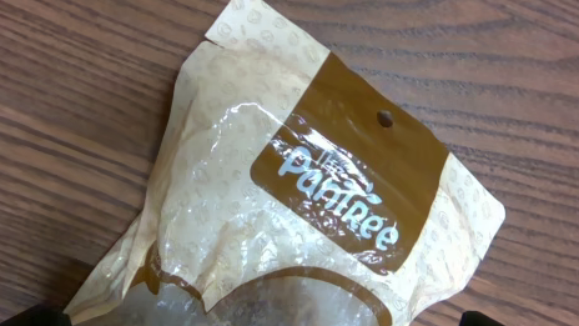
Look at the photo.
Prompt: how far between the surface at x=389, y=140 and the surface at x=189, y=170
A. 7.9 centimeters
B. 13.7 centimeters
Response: A.

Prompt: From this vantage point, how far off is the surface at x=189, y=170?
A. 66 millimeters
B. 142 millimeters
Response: B.

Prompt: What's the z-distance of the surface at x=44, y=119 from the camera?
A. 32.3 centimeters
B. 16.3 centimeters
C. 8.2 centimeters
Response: B.

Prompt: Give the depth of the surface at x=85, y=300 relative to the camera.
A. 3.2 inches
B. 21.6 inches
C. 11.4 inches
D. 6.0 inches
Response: D.

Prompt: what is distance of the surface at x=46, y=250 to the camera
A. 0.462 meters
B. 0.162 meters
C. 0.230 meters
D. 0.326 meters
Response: B.

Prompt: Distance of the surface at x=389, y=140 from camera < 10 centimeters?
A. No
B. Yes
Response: A.

